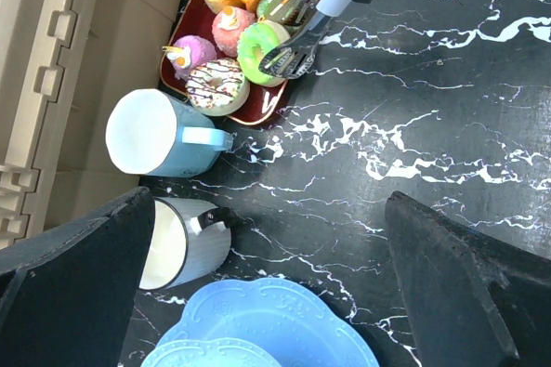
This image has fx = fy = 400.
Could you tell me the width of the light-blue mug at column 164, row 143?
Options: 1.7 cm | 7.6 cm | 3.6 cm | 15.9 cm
7.6 cm
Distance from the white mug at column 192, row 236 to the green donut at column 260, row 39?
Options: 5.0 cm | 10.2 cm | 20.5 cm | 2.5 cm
20.5 cm
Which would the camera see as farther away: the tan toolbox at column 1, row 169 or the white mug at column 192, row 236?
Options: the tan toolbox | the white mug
the white mug
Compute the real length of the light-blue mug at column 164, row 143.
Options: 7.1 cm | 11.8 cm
11.8 cm
